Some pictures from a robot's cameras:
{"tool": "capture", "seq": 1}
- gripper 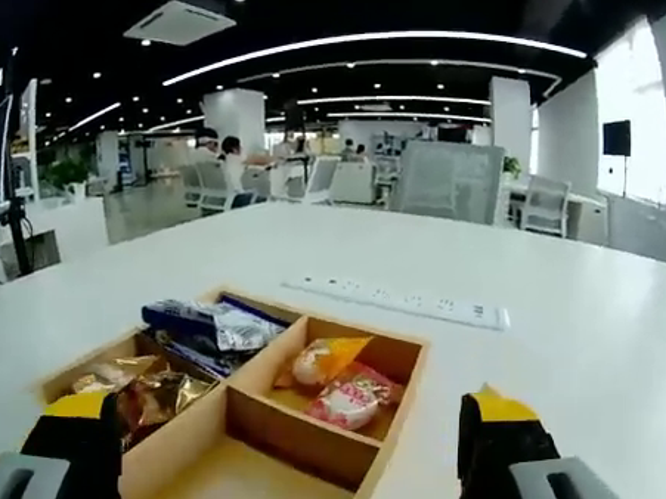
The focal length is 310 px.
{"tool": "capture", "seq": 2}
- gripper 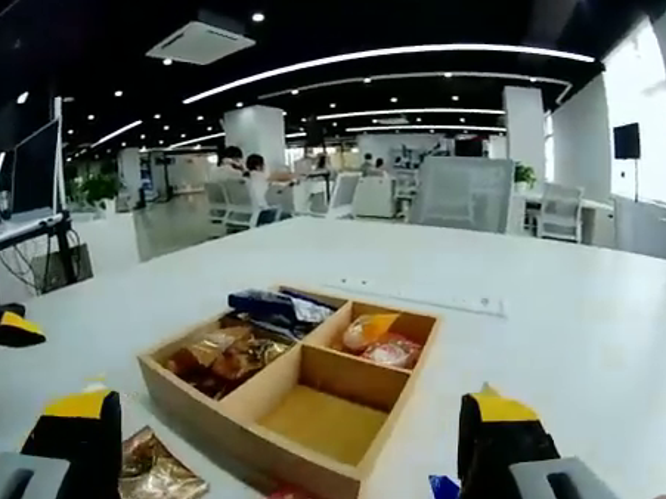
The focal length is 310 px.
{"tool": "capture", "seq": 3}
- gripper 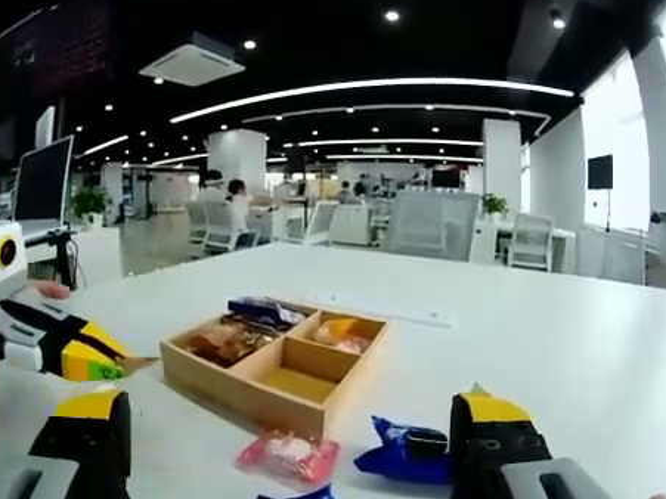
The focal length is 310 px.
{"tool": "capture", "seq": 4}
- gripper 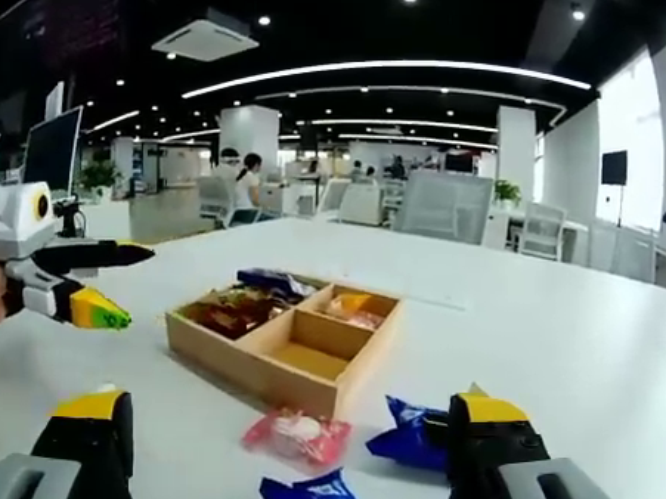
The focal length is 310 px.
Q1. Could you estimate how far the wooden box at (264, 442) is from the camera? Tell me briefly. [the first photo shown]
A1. About 6.2 inches.

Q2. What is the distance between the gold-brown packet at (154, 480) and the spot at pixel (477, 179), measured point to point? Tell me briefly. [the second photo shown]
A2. Around 52.1 inches.

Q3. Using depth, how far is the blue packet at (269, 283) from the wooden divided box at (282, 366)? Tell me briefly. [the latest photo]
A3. Roughly 5.8 inches.

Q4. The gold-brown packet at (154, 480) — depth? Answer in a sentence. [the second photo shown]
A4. That's 5.1 inches.

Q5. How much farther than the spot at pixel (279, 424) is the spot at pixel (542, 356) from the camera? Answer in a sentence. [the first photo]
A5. It's 4.1 inches deeper.

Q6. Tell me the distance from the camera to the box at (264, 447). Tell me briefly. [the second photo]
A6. Somewhere near 5.9 inches.

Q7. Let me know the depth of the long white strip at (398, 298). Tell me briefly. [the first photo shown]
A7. 15.0 inches.

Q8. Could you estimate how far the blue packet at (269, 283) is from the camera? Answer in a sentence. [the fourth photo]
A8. It's about 14.3 inches away.

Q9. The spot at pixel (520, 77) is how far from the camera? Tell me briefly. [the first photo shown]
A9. Estimated at 159.1 inches.

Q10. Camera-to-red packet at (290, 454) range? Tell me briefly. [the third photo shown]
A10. Approximately 7.7 inches.

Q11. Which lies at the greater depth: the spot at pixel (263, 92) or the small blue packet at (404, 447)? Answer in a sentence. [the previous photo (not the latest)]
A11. The spot at pixel (263, 92) is more distant.

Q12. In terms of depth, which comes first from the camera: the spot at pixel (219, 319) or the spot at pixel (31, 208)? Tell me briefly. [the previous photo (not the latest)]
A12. Closer: the spot at pixel (219, 319)

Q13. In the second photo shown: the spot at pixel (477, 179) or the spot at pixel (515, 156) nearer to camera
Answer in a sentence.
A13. It looks like the spot at pixel (477, 179) is nearer.

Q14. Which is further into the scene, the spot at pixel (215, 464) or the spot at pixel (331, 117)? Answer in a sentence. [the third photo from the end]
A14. It would be the spot at pixel (331, 117).

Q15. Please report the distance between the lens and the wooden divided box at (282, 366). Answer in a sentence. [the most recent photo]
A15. I'd say 9.1 inches.

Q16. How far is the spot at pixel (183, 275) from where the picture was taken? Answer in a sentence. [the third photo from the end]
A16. The camera is 21.9 inches from the spot at pixel (183, 275).

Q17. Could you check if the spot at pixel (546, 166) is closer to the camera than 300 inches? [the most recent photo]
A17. yes

